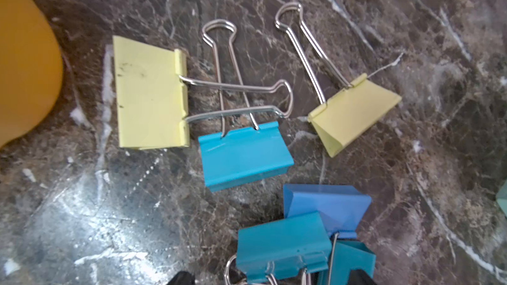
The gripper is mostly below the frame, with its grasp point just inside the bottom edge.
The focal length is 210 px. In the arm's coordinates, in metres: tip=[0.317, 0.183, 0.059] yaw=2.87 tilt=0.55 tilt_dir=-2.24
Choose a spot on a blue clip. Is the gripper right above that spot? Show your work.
Blue clip: pixel (280, 246)
Spot straight below the gripper: (261, 266)
Offset right in the picture ≈ 0.009 m
Offset up in the picture ≈ 0.009 m
Picture right, in the arm's axes = (cos(yaw), sin(yaw)) = (cos(2.87), sin(2.87)) = (-0.963, 0.268)
Picture up, in the arm's axes = (-sin(yaw), cos(yaw)) = (-0.268, -0.963)
Move = offset right * picture right + offset up * picture up = 0.009 * (-0.963, 0.268) + 0.009 * (-0.268, -0.963) = (-0.011, -0.006) m
New position = tip + move = (0.317, 0.183) + (-0.011, -0.006) = (0.306, 0.177) m
Distance to move = sqrt((-0.011)^2 + (-0.006)^2) = 0.013 m
Lined up (within 0.02 m)? 0.013 < 0.02, so yes
